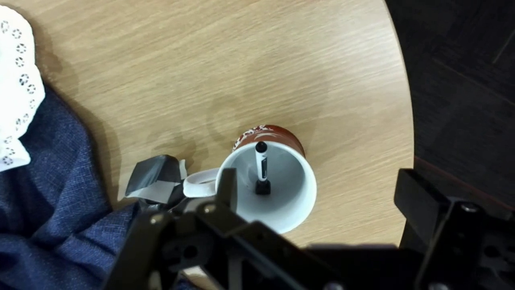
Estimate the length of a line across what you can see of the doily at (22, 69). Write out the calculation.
Real size ≈ 16.3 cm
Opposite edges: (22, 16), (22, 165)
Size in the image = 165 - 16 = 149 px
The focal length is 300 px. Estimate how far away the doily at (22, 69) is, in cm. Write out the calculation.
Distance from the camera = focal length × real size / size in the image = 300 × 16.3 / 149 = 32.8 cm
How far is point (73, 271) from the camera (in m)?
0.334
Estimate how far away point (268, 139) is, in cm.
26.3
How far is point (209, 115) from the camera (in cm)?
34.3
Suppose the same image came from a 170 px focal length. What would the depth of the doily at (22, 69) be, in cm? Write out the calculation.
Distance from the camera = focal length × real size / size in the image = 170 × 16.3 / 149 = 18.6 cm
